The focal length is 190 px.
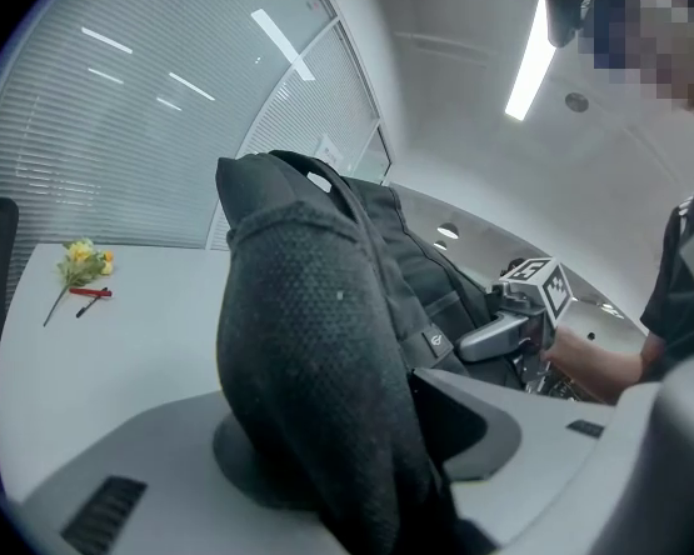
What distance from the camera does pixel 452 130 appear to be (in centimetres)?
229.8

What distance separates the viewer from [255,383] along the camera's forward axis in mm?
63

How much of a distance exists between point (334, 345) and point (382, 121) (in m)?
2.40

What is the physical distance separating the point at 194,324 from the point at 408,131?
325.3 cm

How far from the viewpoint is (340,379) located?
63 millimetres

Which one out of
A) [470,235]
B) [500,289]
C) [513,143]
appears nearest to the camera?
[500,289]

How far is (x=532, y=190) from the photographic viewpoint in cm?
189.9

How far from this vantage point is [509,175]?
2025 millimetres

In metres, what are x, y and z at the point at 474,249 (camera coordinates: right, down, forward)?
(2.885, -0.660, 3.714)

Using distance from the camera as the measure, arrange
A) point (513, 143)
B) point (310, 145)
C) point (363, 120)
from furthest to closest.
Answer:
point (513, 143) > point (363, 120) > point (310, 145)

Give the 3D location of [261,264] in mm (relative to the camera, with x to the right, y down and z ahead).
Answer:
(-32, -5, 69)

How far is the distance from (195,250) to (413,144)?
10.459 feet

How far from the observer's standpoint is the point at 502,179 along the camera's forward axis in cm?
207.6

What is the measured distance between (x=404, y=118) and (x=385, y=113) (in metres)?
0.62

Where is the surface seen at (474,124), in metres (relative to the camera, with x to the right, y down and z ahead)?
(1.972, -2.494, 2.133)

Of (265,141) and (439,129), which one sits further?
(439,129)

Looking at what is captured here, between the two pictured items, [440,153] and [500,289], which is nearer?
[500,289]

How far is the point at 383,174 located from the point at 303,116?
1.89 m

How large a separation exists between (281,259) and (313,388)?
0.05 m

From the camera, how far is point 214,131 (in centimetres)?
64.7

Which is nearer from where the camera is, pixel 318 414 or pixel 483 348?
pixel 318 414

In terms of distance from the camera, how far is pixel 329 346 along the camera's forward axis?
0.213 ft

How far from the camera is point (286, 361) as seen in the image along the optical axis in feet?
0.20
